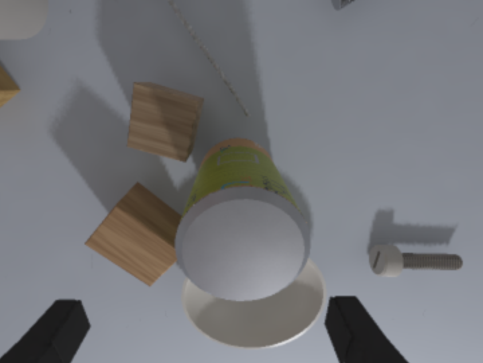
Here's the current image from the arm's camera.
Q: What advance is still needed to bring the fingertips level with the block seen at (x=138, y=235)? Reply in plain English.
A: Along the gripper's pointing direction, the block seen at (x=138, y=235) lies ahead of the fingertips by 10.5 cm.
Q: What advance is still needed to bring the fingertips level with the cube seen at (x=164, y=120)? Reply in plain English.
A: Along the gripper's pointing direction, the cube seen at (x=164, y=120) lies ahead of the fingertips by 11.6 cm.
Q: What advance is still needed to bring the fingertips level with the bolt? Reply in plain English.
A: Along the gripper's pointing direction, the bolt lies ahead of the fingertips by 12.6 cm.
Q: What advance is still needed to bring the fingertips level with the bowl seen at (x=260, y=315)? Reply in plain English.
A: Along the gripper's pointing direction, the bowl lies ahead of the fingertips by 14.1 cm.
